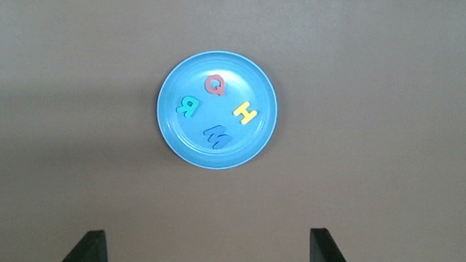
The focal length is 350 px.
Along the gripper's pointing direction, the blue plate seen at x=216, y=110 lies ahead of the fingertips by 42.9 cm.
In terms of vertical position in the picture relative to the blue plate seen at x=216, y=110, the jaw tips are further down.
